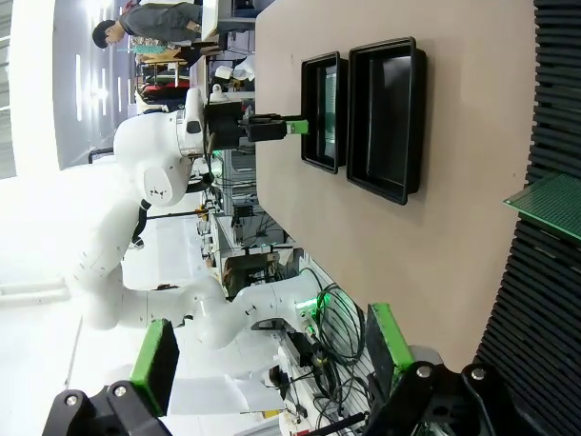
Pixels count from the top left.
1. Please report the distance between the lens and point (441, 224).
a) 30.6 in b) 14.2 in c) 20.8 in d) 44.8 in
b) 14.2 in
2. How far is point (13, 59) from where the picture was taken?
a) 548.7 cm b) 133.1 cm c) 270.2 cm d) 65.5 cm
c) 270.2 cm
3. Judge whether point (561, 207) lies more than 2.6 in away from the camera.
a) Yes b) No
a) Yes
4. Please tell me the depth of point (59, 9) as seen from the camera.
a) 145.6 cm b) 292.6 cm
b) 292.6 cm
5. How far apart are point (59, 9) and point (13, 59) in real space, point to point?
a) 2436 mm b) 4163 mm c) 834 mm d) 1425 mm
c) 834 mm
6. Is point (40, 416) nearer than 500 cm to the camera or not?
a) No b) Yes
b) Yes
